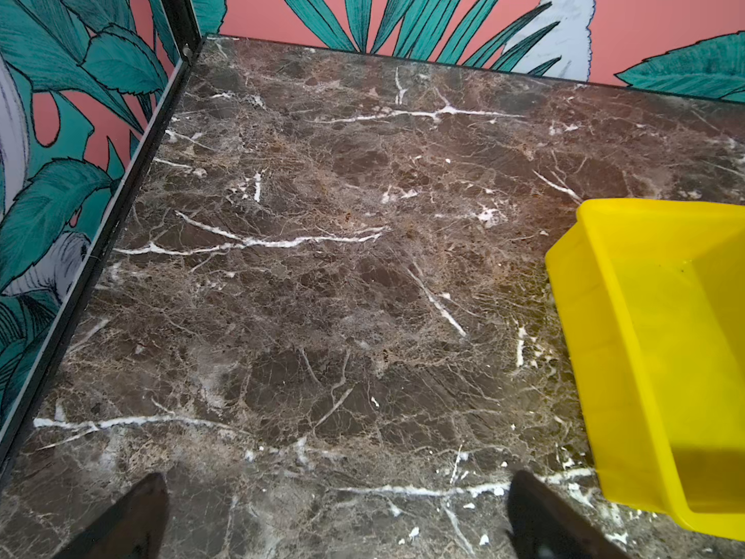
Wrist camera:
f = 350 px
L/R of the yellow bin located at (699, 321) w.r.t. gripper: right
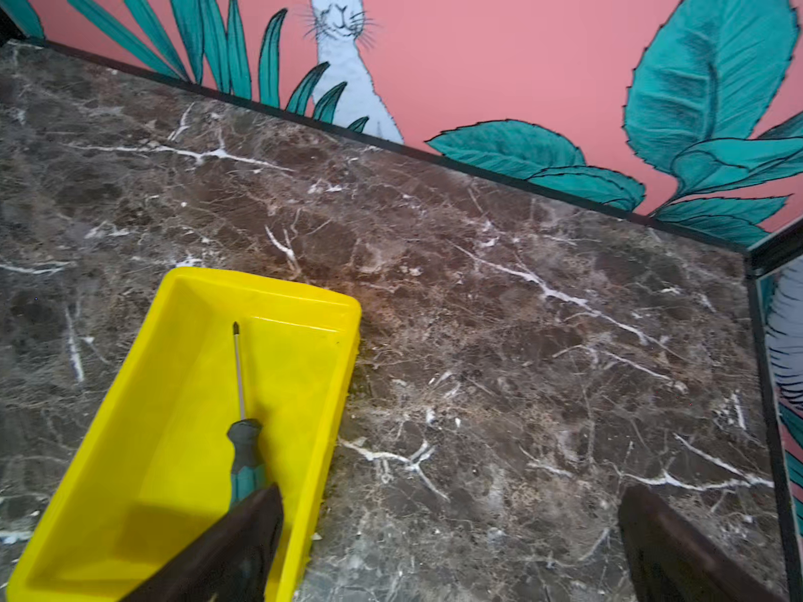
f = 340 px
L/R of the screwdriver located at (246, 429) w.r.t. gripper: left
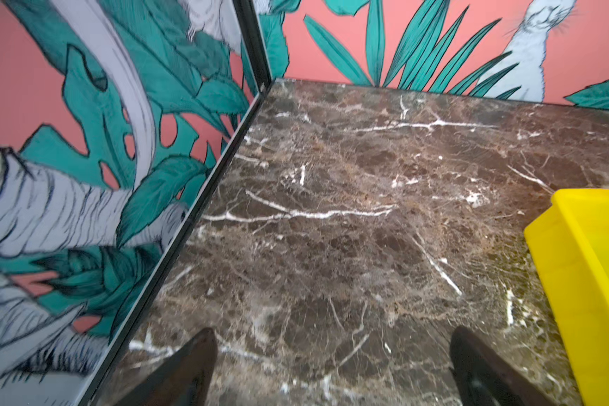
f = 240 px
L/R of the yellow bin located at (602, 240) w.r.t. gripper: right
